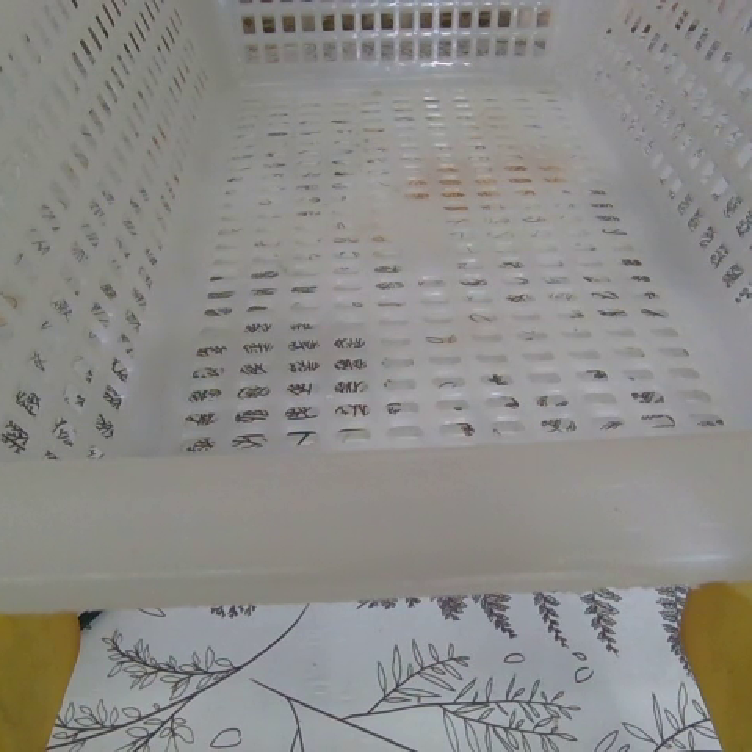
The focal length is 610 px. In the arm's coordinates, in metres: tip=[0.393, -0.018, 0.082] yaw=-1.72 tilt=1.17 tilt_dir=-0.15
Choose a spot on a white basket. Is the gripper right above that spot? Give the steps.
White basket: at (276, 238)
Where the gripper would land: (380, 608)
Error right in the picture ≈ -0.038 m
Error up in the picture ≈ 0.173 m
Picture right, in the arm's axes = (cos(yaw), sin(yaw)) = (cos(-1.72), sin(-1.72)) = (-0.149, -0.989)
Picture up, in the arm's axes = (-sin(yaw), cos(yaw)) = (0.989, -0.149)
Move = error right × picture right + error up × picture up = -0.038 × (-0.149, -0.989) + 0.173 × (0.989, -0.149) = (0.177, 0.012) m
Goal = tip + move = (0.393, -0.018) + (0.177, 0.012) = (0.570, -0.006) m
Distance to move = √(0.177² + 0.012²) = 0.177 m
Lined up (within 0.02 m)? 0.177 ≥ 0.02, so no
